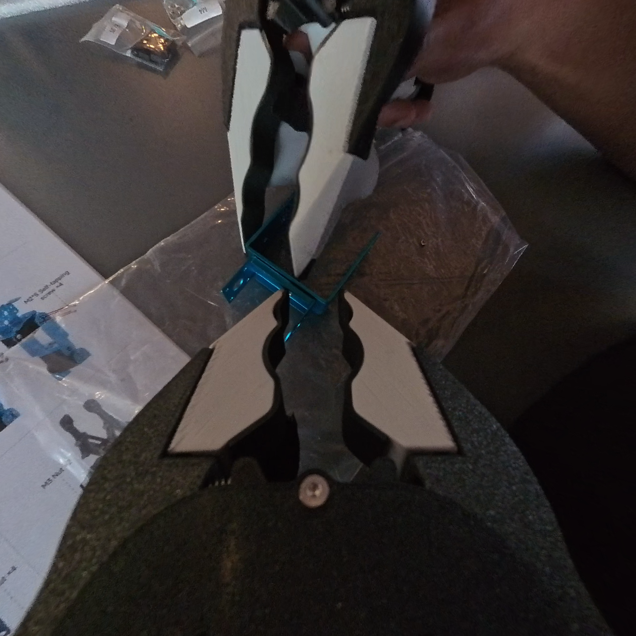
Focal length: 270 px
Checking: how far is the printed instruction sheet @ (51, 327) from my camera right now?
Close to 5.7 in.
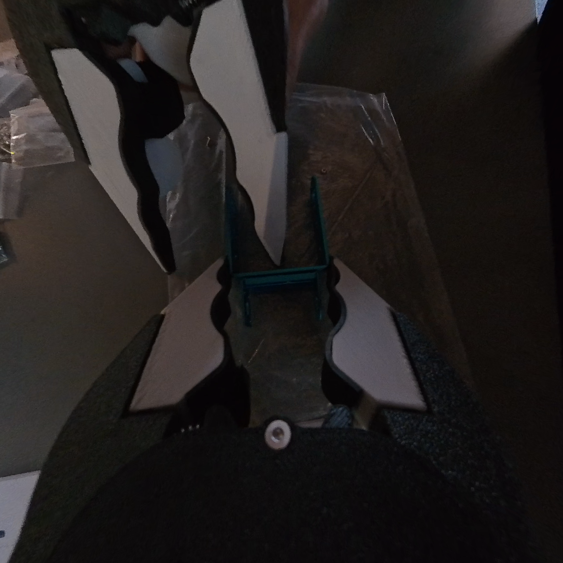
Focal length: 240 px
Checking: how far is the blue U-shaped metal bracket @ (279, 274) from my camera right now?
Close to 5.2 in.
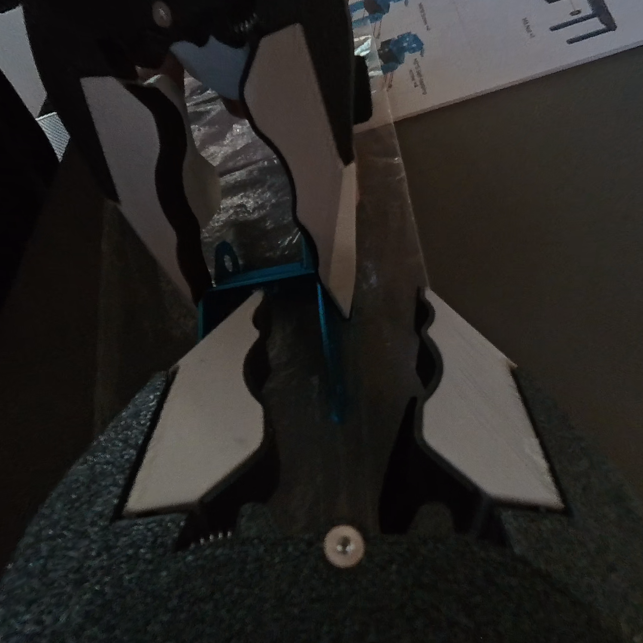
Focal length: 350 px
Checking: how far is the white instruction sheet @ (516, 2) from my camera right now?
Close to 7.2 in.
